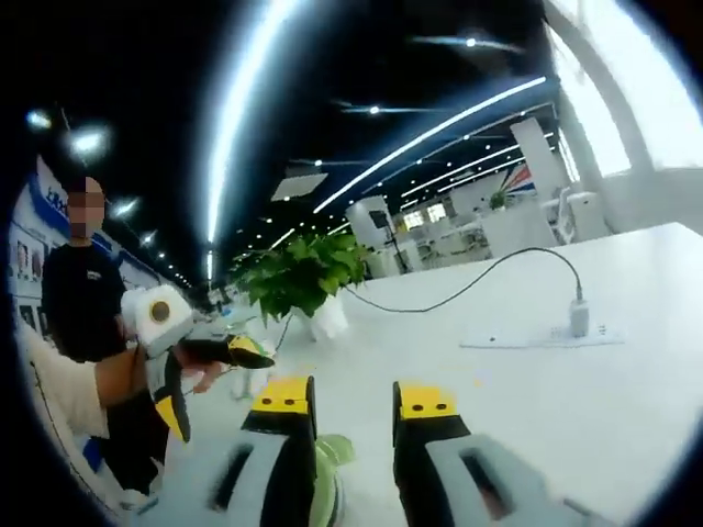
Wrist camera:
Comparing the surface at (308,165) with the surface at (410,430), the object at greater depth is the surface at (308,165).
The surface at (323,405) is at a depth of 13.3 in.
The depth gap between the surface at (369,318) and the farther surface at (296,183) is 120.4 in.
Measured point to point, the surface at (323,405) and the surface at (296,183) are 159.4 in apart.
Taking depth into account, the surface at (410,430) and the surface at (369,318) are 26.8 in apart.
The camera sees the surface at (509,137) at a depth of 149.4 in.
